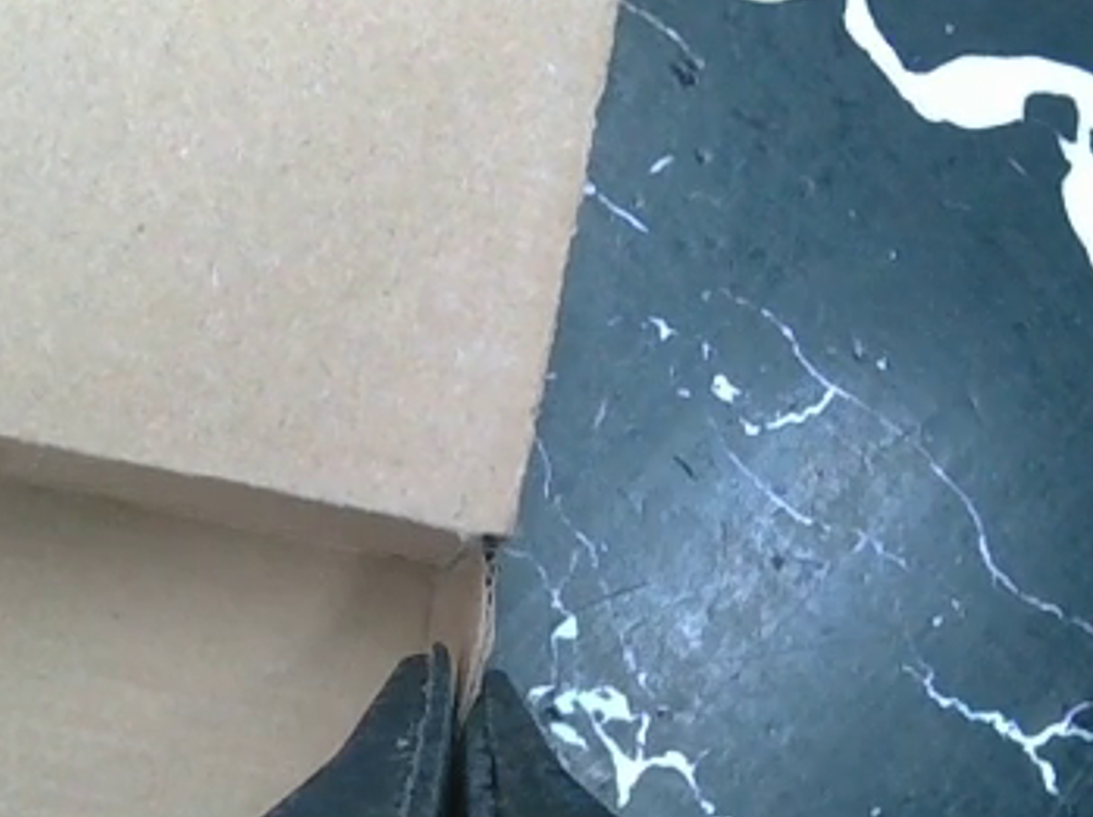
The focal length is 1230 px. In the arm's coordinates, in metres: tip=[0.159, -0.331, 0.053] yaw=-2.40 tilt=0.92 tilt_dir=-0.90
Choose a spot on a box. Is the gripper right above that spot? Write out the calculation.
Box: at (39, 192)
Going straight down, the gripper lands at: (438, 678)
Offset right in the image ≈ -0.046 m
Offset up in the image ≈ 0.054 m
Image right, in the arm's axes = (cos(yaw), sin(yaw)) = (cos(-2.40), sin(-2.40)) = (-0.737, -0.675)
Image up, in the arm's axes = (-sin(yaw), cos(yaw)) = (0.675, -0.737)
Move = offset right × image right + offset up × image up = -0.046 × (-0.737, -0.675) + 0.054 × (0.675, -0.737) = (0.070, -0.009) m
New position = tip + move = (0.159, -0.331) + (0.070, -0.009) = (0.229, -0.340) m
Distance to move = √(0.070² + (-0.009)²) = 0.071 m
Lined up (within 0.02 m)? 0.071 ≥ 0.02, so no
